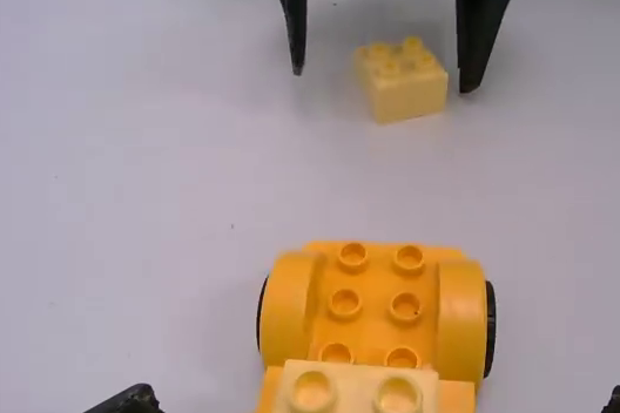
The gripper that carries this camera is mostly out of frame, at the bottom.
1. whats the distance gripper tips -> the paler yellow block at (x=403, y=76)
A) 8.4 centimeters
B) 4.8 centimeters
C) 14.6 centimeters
C
